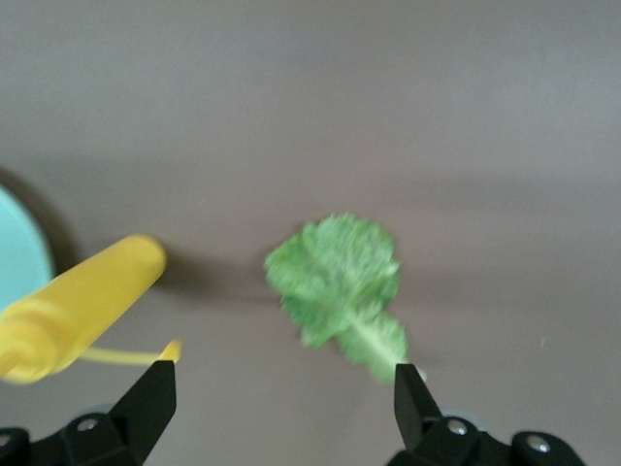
**Question:** When laying out callouts, which side of the yellow squeeze bottle seen at (49,327), right or left, is nearer the gripper?
**Answer:** right

**Question:** For an arm entering from the right edge of the camera's view, which of the yellow squeeze bottle seen at (49,327) or the leaf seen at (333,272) is first in line?
**Answer:** the leaf

**Question:** To focus on the leaf instead of the yellow squeeze bottle seen at (49,327), should a photographer set the lens nearer or farther?
**Answer:** farther

